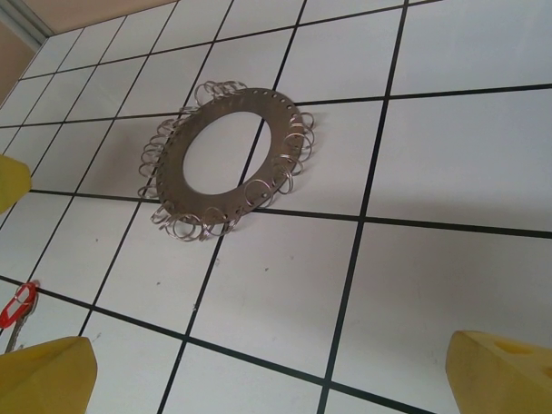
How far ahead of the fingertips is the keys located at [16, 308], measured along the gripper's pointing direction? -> That'd be 18.8cm.
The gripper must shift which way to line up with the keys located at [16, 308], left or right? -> That's left.
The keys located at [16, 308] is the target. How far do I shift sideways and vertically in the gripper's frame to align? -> The gripper should go 22.8cm left and 14.5cm down.
